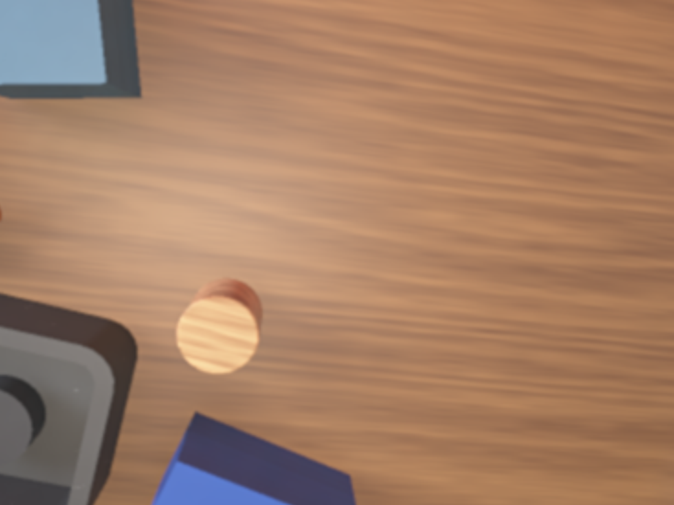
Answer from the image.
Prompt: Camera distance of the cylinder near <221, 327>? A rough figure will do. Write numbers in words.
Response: twenty-five centimetres

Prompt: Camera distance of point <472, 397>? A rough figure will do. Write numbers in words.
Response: thirty centimetres

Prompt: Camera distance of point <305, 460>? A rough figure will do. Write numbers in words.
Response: thirty centimetres

